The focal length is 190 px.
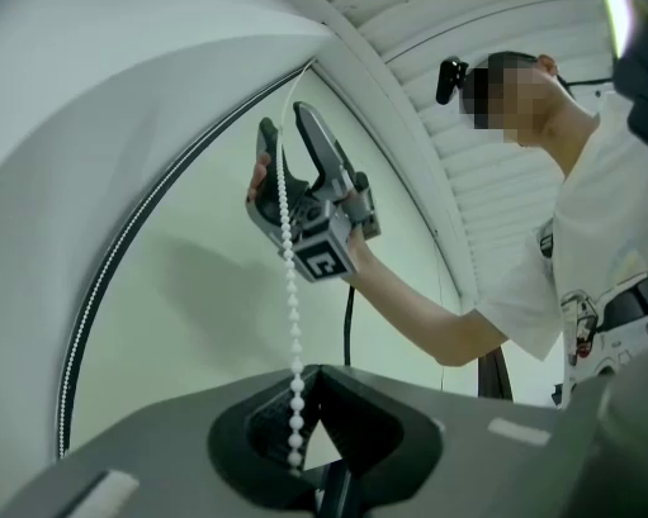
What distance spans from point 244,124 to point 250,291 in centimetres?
39.3

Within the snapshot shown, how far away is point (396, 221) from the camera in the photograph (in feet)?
3.216

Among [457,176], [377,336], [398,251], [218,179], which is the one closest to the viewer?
[218,179]

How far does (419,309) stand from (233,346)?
28.5 cm

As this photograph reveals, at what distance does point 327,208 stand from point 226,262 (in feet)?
0.646

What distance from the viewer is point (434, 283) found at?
1.338m

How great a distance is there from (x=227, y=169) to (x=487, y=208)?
7.537 ft

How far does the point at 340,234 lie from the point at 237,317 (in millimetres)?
210

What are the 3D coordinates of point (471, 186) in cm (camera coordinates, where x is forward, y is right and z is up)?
(150.1, 136.5, 69.3)

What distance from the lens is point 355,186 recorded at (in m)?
0.217

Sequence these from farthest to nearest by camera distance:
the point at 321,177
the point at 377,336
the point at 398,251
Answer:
the point at 398,251 > the point at 377,336 > the point at 321,177

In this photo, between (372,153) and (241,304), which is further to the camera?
(372,153)

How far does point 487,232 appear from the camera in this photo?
1.876m

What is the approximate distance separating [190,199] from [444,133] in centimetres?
169.9

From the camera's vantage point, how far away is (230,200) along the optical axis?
32.0 centimetres

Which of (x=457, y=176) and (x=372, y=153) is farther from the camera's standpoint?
(x=457, y=176)

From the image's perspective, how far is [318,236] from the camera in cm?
18.0

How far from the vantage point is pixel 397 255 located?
33.70 inches

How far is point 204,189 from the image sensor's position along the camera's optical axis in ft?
0.947

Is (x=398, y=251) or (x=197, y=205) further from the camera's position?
(x=398, y=251)

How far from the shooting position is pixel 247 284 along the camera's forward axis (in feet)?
0.999

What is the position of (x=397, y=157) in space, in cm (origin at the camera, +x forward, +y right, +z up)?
(121.0, 50.5, 70.5)

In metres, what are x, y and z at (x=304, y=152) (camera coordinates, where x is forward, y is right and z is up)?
(0.529, -0.055, 0.315)
